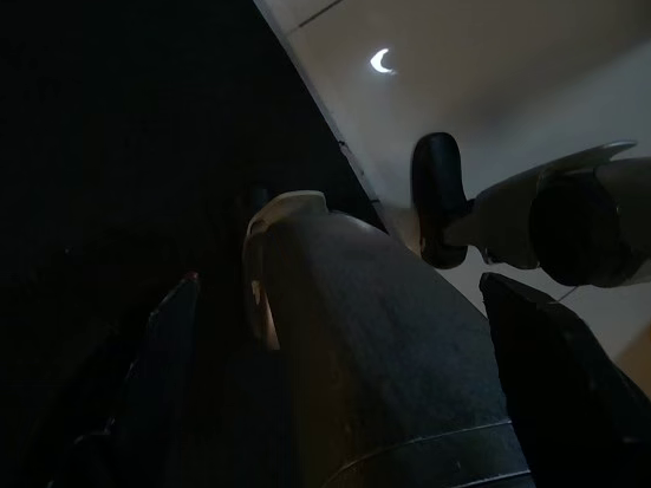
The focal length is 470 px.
[INFO] depth order the spot at pixel x=386, y=200 vs the spot at pixel x=365, y=427 - farther: the spot at pixel x=386, y=200
[INFO] distance between the spot at pixel x=456, y=105 and the spot at pixel x=365, y=427: 58 centimeters
[INFO] the spot at pixel x=82, y=236 or the spot at pixel x=598, y=279 in front: the spot at pixel x=598, y=279
[INFO] closer to viewer the spot at pixel x=371, y=480 vs the spot at pixel x=456, y=105: the spot at pixel x=371, y=480
[INFO] sensor-to-spot at pixel x=399, y=6 distance: 58 centimeters
[INFO] Euclidean the spot at pixel x=399, y=6–the spot at pixel x=82, y=236: 47 centimeters
